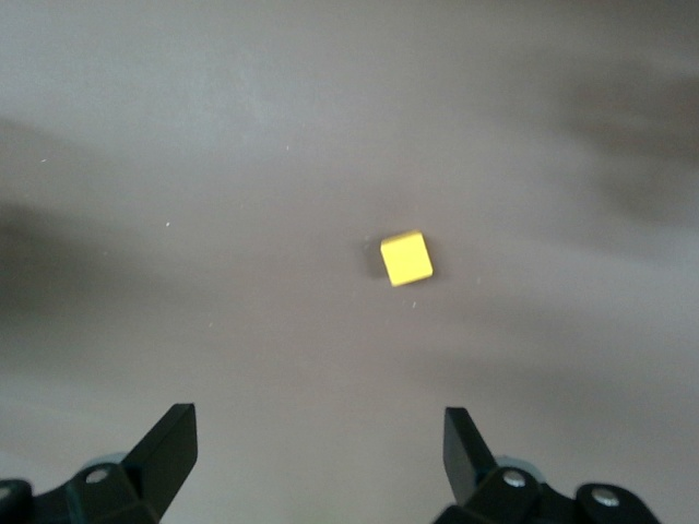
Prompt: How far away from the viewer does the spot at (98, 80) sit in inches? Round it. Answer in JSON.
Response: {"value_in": 21}

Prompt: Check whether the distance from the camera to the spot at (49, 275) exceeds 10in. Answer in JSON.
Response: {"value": true}

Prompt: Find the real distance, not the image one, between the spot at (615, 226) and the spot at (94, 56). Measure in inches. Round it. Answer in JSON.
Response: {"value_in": 27}

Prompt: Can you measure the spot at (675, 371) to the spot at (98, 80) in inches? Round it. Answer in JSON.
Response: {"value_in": 32}

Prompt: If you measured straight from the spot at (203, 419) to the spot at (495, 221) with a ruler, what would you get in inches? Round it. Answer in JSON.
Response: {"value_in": 19}

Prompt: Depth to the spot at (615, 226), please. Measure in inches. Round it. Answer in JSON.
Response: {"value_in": 20}

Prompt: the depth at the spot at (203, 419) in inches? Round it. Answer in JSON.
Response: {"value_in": 24}

